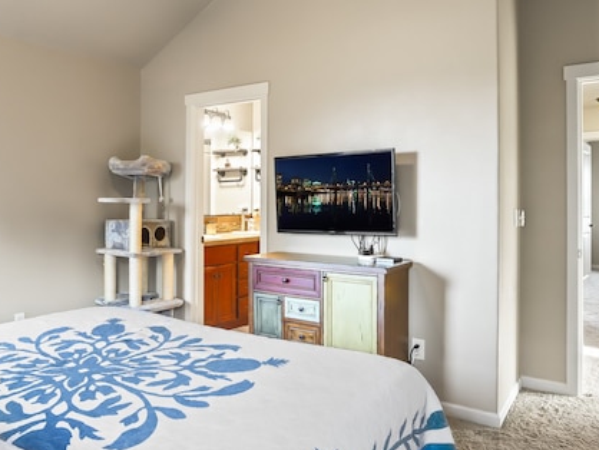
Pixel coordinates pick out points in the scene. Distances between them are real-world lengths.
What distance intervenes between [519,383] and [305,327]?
1534mm

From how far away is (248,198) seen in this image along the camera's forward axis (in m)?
6.26

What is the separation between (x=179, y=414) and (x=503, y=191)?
2.44m

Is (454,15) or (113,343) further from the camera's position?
(454,15)

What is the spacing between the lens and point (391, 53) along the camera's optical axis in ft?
11.0

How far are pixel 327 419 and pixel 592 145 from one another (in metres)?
9.76

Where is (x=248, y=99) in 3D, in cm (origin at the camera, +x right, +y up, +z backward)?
(-39, 97, -399)

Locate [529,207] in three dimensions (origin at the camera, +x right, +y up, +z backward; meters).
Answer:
(1.57, 0.13, -3.68)

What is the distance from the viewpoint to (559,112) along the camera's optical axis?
3.54 m

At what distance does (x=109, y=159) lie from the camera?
14.3 feet

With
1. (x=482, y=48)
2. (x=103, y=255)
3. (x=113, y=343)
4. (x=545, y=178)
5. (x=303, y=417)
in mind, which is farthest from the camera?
(x=103, y=255)

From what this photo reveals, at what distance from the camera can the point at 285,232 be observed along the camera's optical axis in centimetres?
382

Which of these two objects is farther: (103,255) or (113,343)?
(103,255)

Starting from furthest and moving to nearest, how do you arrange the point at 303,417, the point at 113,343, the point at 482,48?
the point at 482,48
the point at 113,343
the point at 303,417

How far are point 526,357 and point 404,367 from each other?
85.2 inches

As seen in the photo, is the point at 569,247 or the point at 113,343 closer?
the point at 113,343

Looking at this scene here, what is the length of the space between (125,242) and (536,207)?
3.03 metres

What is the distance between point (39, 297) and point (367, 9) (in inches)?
124

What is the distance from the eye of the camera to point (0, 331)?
2.21 metres

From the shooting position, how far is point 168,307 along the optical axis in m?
4.30

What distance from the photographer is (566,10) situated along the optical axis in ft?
11.4

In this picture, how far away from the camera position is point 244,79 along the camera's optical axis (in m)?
4.02

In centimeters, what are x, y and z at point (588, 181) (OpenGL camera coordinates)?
(506, 78, -946)
